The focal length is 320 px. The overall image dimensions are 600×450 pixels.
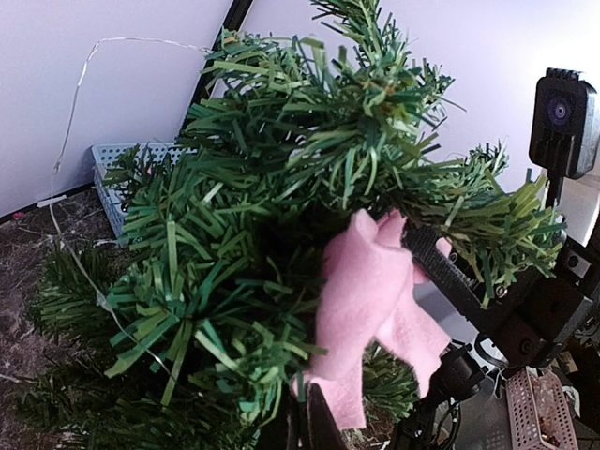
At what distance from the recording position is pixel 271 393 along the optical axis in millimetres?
79

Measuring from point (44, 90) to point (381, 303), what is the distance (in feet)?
1.787

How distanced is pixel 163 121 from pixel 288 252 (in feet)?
2.262

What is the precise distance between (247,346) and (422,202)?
7.0 centimetres

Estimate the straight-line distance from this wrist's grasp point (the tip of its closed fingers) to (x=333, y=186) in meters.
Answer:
0.067

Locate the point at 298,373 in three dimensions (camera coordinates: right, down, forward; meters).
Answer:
(0.002, 0.041, 0.082)

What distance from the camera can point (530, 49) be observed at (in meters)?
0.411

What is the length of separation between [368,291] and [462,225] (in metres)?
0.042

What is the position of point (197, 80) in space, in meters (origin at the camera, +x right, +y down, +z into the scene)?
(-0.224, -0.345, 0.684)

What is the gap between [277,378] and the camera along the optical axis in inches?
3.14

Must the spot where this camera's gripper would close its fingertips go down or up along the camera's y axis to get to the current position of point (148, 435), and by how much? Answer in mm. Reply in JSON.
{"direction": "down", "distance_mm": 34}

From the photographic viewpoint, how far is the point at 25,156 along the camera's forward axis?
396 mm

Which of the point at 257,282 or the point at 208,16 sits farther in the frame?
the point at 208,16

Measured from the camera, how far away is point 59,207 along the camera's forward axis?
467 millimetres

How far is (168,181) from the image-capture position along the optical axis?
9.6 cm

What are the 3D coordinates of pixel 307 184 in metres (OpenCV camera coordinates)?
(0.005, -0.013, 0.099)

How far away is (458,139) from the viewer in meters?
0.537

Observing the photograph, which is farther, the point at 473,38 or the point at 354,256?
the point at 473,38

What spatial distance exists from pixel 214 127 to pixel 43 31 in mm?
454

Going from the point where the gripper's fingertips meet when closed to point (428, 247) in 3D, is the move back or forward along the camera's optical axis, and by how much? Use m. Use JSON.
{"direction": "forward", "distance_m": 0.031}

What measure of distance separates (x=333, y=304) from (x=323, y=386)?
0.027 m

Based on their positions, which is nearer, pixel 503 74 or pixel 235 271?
pixel 235 271

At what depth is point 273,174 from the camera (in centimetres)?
9.4

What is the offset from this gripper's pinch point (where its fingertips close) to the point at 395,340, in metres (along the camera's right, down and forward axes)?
(0.032, -0.015, 0.008)

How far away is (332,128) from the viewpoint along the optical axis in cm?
9.0

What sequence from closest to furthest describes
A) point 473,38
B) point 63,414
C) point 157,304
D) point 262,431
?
point 262,431 < point 157,304 < point 63,414 < point 473,38

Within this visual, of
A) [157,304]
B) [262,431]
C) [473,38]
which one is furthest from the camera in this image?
[473,38]
